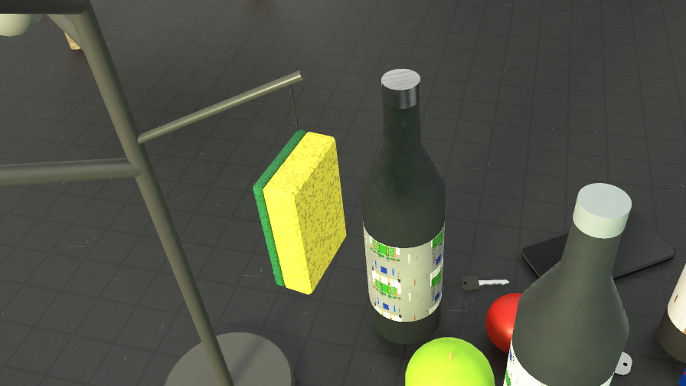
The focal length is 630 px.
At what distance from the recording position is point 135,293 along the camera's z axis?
0.74 meters

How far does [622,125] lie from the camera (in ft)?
2.93

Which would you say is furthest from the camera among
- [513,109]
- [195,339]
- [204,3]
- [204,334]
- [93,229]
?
[204,3]

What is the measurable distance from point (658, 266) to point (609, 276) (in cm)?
35.8

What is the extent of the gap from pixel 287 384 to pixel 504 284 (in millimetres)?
265

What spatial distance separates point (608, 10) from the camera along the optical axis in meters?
1.14

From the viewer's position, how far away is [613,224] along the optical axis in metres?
0.36

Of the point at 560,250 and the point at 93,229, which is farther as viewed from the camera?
the point at 93,229

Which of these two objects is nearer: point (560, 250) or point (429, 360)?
point (429, 360)

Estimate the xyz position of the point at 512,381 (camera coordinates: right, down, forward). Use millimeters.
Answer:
(132, 146, 486)

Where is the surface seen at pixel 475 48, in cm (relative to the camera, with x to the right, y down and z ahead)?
(22.8, -25.0, 108.1)

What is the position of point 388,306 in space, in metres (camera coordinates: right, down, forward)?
(0.045, 0.113, 0.620)

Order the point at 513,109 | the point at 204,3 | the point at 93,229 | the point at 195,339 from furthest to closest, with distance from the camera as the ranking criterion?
the point at 204,3 > the point at 513,109 > the point at 93,229 > the point at 195,339

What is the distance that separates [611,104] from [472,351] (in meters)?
0.54

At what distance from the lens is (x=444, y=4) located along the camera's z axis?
1211 mm

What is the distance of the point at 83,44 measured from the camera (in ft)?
1.18

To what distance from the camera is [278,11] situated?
124.6 centimetres

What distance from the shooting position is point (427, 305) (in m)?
0.62

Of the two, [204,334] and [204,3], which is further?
[204,3]

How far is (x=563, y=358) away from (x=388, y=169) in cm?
19.8

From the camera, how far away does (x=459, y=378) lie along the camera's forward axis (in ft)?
1.78

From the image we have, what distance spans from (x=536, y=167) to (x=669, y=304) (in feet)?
0.92

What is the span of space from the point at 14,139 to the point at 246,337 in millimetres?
585
